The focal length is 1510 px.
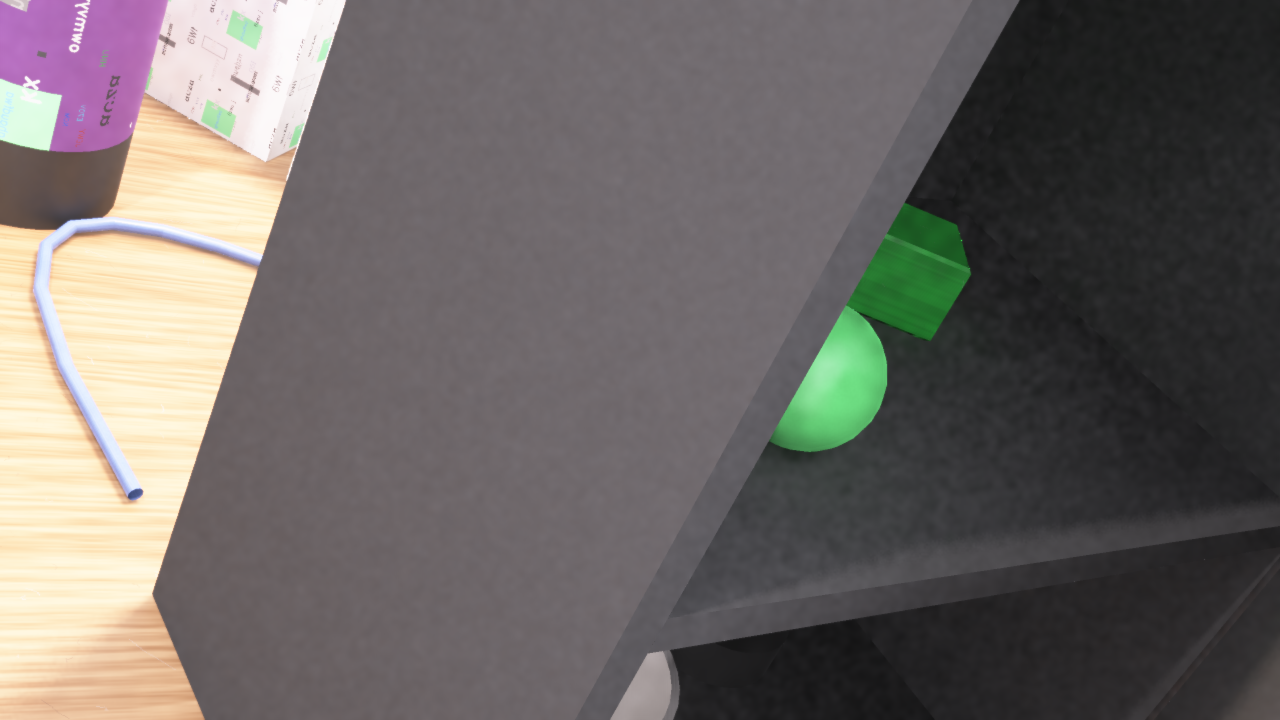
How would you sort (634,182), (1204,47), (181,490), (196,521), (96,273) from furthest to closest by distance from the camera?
1. (96,273)
2. (181,490)
3. (1204,47)
4. (196,521)
5. (634,182)

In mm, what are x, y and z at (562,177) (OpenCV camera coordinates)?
(-17, -39, 326)

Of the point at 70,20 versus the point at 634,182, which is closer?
the point at 634,182

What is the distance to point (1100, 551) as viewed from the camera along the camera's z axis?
0.417m

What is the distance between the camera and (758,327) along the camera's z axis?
279mm

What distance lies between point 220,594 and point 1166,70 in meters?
0.361

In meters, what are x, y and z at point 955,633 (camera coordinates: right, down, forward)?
(0.125, 0.108, 0.599)

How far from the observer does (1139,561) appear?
1.427ft

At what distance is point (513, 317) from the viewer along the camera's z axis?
34.1cm

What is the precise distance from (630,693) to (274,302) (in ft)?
0.613

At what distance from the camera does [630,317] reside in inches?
12.15

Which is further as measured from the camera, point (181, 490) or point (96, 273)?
point (96, 273)

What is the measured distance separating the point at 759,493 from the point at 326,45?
1.581 feet

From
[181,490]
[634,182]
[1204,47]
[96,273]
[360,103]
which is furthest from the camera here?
[96,273]

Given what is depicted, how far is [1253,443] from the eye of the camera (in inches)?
19.75

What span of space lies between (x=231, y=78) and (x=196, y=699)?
384 millimetres

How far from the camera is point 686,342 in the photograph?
0.968 ft

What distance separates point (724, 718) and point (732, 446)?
0.294m

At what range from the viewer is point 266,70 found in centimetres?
75.7

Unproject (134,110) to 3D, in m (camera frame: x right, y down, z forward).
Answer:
(-0.219, -0.108, 0.657)

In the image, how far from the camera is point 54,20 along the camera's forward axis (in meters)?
0.598

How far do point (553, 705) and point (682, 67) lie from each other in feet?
0.459

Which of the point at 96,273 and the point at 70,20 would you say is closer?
the point at 70,20
